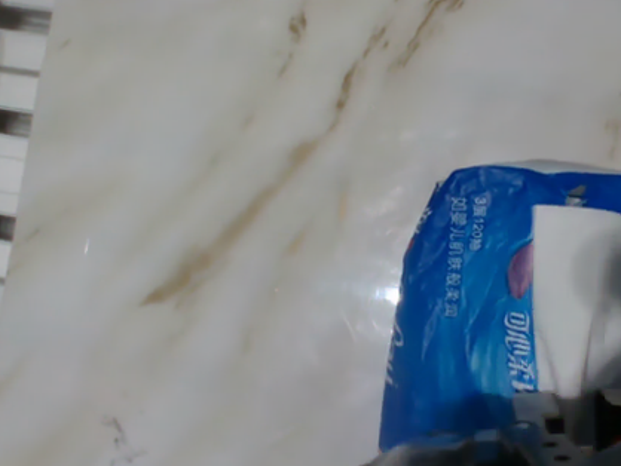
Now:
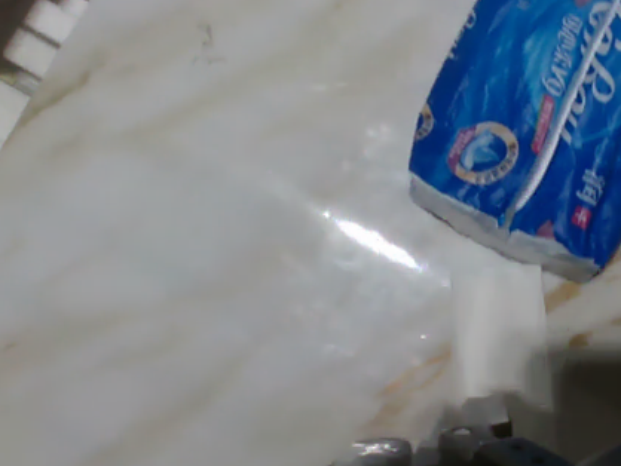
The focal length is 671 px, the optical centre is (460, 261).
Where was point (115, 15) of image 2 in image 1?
[13, 442]
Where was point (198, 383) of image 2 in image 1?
out of view
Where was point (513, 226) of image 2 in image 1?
out of view
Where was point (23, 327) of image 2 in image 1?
out of view
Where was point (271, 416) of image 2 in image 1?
out of view
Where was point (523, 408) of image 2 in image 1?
out of view
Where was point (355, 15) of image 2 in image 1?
[270, 347]
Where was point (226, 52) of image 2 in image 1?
[143, 443]
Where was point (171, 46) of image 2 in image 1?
[82, 457]
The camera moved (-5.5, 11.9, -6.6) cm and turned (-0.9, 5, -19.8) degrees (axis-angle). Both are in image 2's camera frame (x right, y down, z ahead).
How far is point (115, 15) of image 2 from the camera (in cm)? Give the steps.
In image 1: (13, 442)
Lens distortion: small
Without the rotation = (13, 442) rotated by (0.9, -5, 19.8) degrees = (-111, 260)
Shift in y = 260 − 15 = 245 px
Pixels from centre = 260 − 261 = -1 px
Depth = (focal length × move down − pixels from centre × move ahead) ÷ shift = (671 × 11.9 − (-1) × (-6.6)) ÷ 245 = (7984.9 − 6.6) ÷ 245 = 7978.3 ÷ 245 = 32.6 cm
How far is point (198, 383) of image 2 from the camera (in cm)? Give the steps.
In image 1: out of view, so can't triangulate
Depth ≈ 31.9 cm
